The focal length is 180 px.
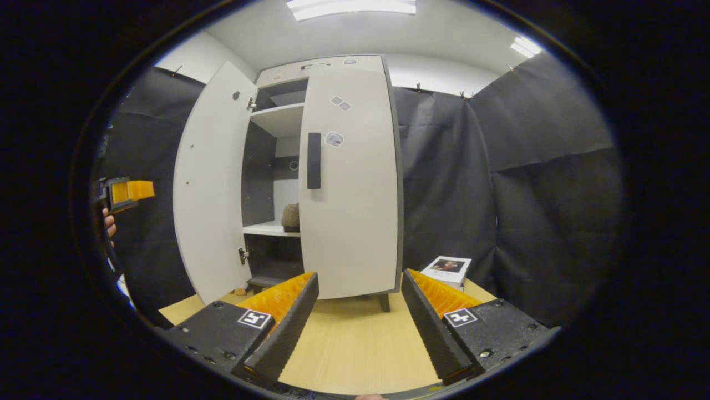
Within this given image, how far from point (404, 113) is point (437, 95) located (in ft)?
1.29

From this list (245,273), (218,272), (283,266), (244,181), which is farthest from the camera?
(283,266)

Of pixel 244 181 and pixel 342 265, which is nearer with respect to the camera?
pixel 342 265

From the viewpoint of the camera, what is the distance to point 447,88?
1050 mm

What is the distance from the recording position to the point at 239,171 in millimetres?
486

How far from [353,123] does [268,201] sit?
51.3 centimetres

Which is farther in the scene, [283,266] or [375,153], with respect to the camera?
[283,266]

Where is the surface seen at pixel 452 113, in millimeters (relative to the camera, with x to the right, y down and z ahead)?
(711, -764, 1007)

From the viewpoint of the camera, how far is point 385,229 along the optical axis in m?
0.45

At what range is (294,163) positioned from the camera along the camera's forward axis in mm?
753

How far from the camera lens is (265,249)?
24.85 inches

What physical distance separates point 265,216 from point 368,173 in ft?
1.62

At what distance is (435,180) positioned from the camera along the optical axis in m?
1.01

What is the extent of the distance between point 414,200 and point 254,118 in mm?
947

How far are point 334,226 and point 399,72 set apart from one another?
1.57 meters

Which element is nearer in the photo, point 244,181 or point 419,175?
point 244,181

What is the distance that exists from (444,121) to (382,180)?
0.99 m

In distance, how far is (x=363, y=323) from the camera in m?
0.43

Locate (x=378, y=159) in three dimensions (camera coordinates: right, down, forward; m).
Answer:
(0.058, -0.132, 0.441)

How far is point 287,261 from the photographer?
682 millimetres

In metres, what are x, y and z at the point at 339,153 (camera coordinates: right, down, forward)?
(-0.040, -0.142, 0.423)

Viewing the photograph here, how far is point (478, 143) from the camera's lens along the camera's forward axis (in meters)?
0.97

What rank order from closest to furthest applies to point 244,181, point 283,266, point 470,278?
point 244,181 < point 283,266 < point 470,278
